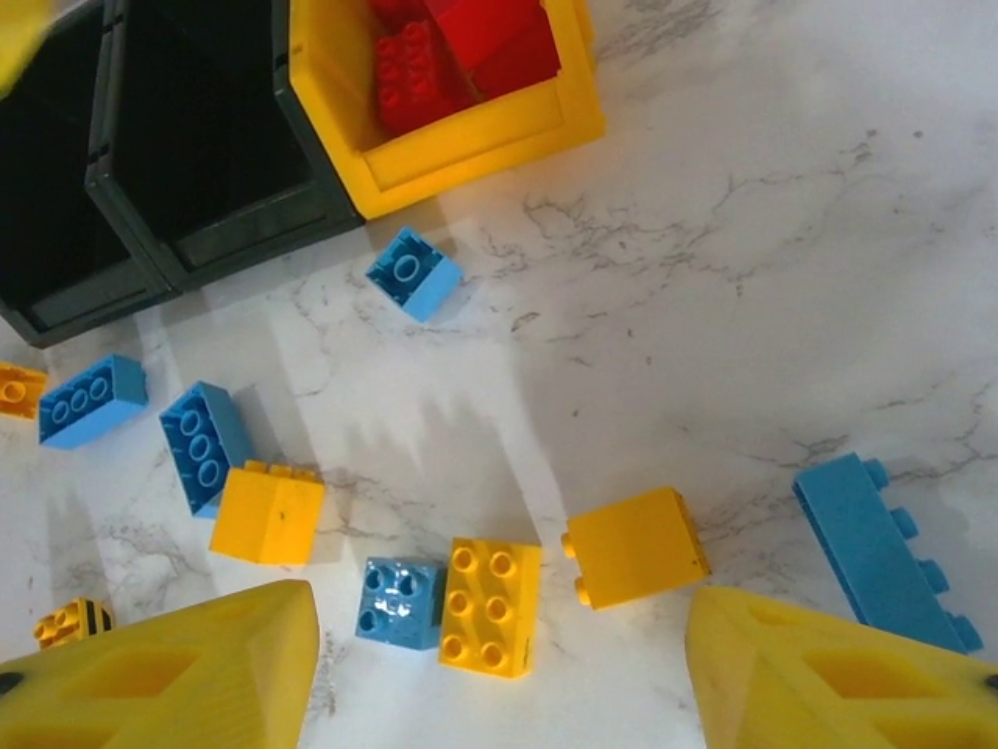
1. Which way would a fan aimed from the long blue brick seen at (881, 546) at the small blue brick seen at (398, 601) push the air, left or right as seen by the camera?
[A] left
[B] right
[A]
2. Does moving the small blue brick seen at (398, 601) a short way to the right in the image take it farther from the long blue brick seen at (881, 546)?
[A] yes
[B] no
[B]
